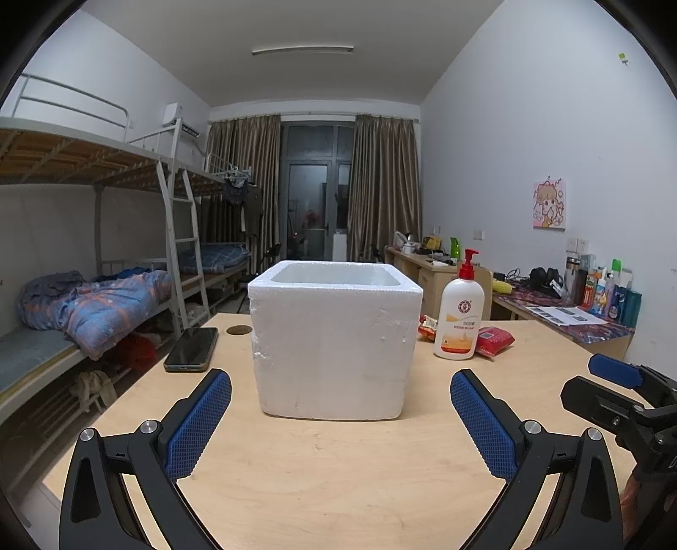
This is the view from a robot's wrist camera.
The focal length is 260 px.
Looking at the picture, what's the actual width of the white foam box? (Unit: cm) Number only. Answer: 16.6
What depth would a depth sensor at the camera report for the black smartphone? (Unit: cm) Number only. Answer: 38.6
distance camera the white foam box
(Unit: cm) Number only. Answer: 25.0
